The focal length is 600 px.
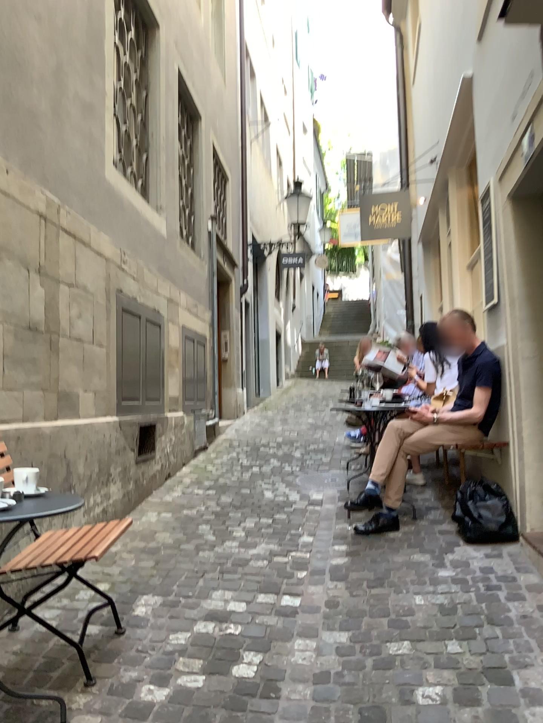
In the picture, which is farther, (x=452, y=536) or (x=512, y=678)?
(x=452, y=536)

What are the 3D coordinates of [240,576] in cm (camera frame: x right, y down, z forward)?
(-17, 112, 312)

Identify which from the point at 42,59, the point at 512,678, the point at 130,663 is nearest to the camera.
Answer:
the point at 512,678

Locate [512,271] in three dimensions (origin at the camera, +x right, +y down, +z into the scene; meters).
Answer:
(1.39, -0.51, 3.49)

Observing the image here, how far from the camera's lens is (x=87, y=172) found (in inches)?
149

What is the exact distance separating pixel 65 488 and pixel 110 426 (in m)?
0.71

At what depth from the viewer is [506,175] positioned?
336 cm

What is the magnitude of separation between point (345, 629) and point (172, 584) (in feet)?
3.05

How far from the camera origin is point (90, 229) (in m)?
3.70

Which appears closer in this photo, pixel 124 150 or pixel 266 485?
pixel 124 150

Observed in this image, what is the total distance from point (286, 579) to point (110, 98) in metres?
3.35

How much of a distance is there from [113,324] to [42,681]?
2.38m

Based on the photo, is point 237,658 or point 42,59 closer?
point 237,658

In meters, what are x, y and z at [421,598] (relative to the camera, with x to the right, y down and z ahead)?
(0.68, 1.09, 2.74)

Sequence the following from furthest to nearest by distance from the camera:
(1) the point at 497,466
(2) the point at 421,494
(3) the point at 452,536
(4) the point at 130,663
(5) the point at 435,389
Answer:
(5) the point at 435,389
(2) the point at 421,494
(1) the point at 497,466
(3) the point at 452,536
(4) the point at 130,663

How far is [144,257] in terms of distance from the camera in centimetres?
486

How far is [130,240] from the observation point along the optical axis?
4.54m

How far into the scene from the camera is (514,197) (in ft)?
11.2

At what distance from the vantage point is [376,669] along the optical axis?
2213 millimetres

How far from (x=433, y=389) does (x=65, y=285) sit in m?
2.90

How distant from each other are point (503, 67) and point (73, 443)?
10.5ft

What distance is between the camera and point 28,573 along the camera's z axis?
7.15 ft

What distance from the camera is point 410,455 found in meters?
3.78
